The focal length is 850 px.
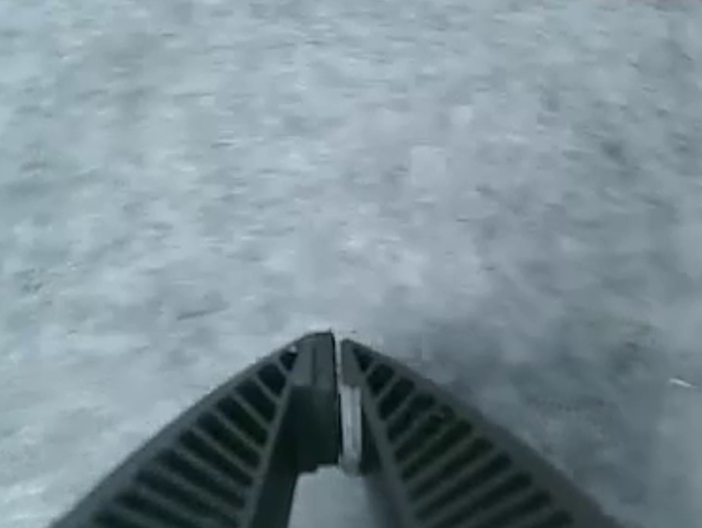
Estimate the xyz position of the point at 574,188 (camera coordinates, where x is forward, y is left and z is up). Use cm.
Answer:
(19.6, -5.2, 1.8)

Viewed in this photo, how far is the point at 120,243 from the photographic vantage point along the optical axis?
186mm

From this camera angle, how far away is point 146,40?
0.205 m

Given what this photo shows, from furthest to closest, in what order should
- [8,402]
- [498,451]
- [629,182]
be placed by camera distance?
1. [629,182]
2. [8,402]
3. [498,451]

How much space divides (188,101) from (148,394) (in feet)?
0.226

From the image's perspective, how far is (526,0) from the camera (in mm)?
216

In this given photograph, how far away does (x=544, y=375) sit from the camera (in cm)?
17.9

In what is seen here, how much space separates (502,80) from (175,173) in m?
0.082

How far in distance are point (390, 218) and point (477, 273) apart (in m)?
0.023

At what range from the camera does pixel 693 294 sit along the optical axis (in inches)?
7.39

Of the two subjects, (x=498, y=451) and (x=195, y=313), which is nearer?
(x=498, y=451)

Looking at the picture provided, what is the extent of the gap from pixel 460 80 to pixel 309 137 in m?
0.040

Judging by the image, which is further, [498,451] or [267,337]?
[267,337]

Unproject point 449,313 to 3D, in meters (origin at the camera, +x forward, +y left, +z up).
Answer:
(0.184, -0.021, -0.011)

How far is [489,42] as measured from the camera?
21.0 centimetres

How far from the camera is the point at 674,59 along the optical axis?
211 mm

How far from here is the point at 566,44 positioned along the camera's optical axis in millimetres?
211

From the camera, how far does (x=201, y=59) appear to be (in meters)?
0.204

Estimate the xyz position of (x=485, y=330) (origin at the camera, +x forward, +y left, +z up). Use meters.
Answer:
(0.183, -0.029, -0.014)

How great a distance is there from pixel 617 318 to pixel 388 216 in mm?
55

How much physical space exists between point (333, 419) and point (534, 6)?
13.9 cm

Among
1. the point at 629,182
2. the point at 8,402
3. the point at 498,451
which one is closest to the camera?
the point at 498,451

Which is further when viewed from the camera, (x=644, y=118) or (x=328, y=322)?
(x=644, y=118)
